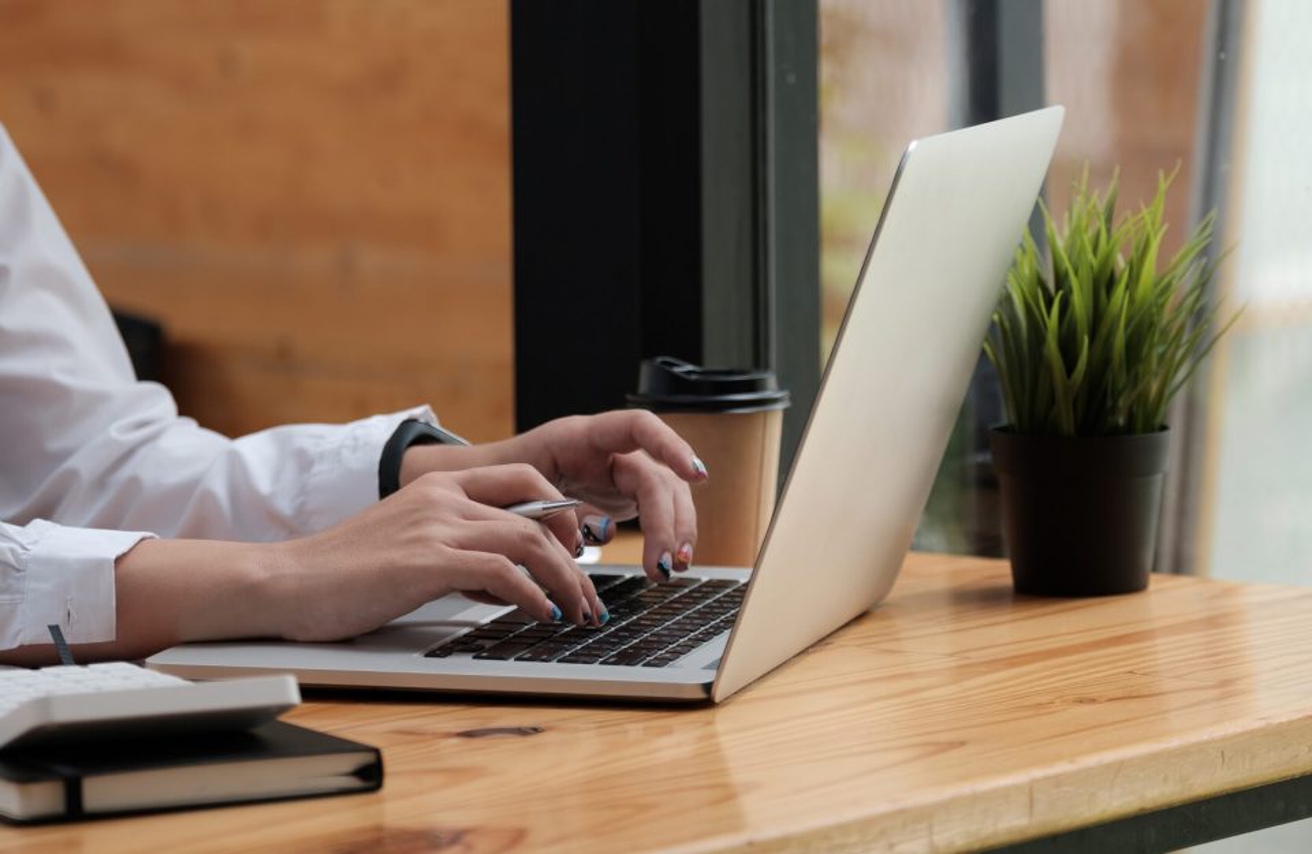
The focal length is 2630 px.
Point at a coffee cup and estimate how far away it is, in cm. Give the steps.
Pixel: (722, 446)
Edge pixels: (700, 366), (755, 560)
Size in the image = √((755 - 700)² + (560 - 366)²) = 202 px
Real size ≈ 11.8 cm
Distance from the camera = focal length · real size / size in the image = 2630 · 11.8 / 202 = 153.6 cm
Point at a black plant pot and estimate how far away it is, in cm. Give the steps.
Pixel: (1080, 510)
Edge pixels: (1002, 498), (1156, 522)
Size in the image = √((1156 - 1002)² + (522 - 498)²) = 156 px
Real size ≈ 8.5 cm
Distance from the camera = focal length · real size / size in the image = 2630 · 8.5 / 156 = 143.3 cm
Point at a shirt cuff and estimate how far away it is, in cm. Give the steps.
Pixel: (71, 581)
Edge pixels: (47, 642), (92, 529)
Size in the image = √((92 - 47)² + (642 - 529)²) = 122 px
Real size ≈ 5.8 cm
Distance from the camera = focal length · real size / size in the image = 2630 · 5.8 / 122 = 125.0 cm
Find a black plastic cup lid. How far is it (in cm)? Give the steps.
Pixel: (704, 388)
Edge pixels: (638, 384), (787, 394)
Size in the image = √((787 - 638)² + (394 - 384)²) = 149 px
Real size ≈ 8.7 cm
Distance from the camera = focal length · real size / size in the image = 2630 · 8.7 / 149 = 153.6 cm
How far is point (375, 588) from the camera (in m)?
1.220
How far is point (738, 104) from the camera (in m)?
1.863
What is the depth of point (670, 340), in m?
1.853
